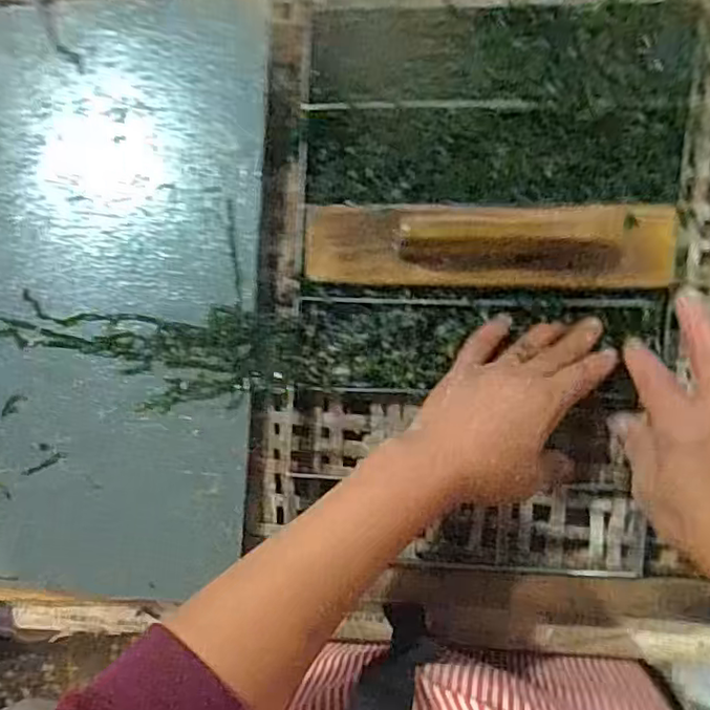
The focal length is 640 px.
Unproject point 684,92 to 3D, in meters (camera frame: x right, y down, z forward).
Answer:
(0.199, -0.151, 0.468)

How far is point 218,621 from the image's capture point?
0.28 meters

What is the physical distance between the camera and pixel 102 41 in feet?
1.61

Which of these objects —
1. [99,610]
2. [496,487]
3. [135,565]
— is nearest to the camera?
[496,487]

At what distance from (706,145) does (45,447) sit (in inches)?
19.74

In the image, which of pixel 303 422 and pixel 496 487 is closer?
pixel 496 487

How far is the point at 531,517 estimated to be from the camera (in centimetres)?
45.7

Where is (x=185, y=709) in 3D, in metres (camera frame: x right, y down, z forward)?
(-0.072, 0.150, 0.239)

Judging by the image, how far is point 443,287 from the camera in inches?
17.99

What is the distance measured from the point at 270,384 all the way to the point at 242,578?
170 mm

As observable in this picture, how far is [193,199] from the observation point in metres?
0.47

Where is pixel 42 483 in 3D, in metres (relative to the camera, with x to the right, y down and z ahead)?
(-0.241, 0.099, 0.458)

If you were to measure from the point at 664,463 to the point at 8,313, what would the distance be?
462 millimetres

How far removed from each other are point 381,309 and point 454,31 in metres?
0.18

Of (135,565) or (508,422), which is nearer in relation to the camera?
(508,422)

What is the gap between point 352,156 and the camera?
1.542ft

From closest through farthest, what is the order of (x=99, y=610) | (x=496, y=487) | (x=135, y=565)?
(x=496, y=487), (x=135, y=565), (x=99, y=610)

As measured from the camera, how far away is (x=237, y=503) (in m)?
0.44

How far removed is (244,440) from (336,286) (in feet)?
0.40

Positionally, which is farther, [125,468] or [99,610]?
[99,610]

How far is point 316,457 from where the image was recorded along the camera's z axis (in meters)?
0.46

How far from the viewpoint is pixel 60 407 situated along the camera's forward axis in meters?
0.46

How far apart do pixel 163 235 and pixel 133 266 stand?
31 millimetres
